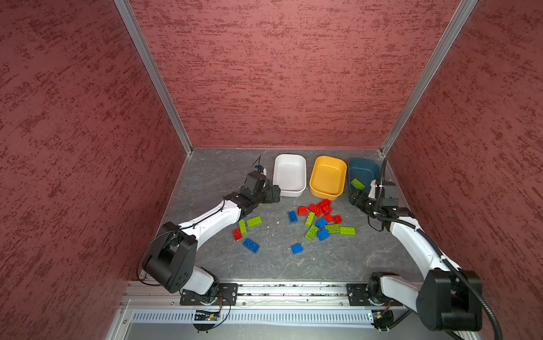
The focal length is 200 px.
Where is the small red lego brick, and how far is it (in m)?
(236, 233), 0.891 m
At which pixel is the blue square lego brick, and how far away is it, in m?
(297, 248), 0.870 m
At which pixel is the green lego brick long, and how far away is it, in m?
(251, 223), 0.923 m
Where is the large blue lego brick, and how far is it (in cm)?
(251, 246), 85.9 cm
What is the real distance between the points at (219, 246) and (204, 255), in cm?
6.6
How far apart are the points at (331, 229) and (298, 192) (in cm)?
22.0
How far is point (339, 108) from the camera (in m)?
1.050
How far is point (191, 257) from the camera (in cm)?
44.9
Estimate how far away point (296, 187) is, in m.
1.063
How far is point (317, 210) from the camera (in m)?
0.964
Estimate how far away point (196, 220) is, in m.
0.505
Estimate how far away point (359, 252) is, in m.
0.863
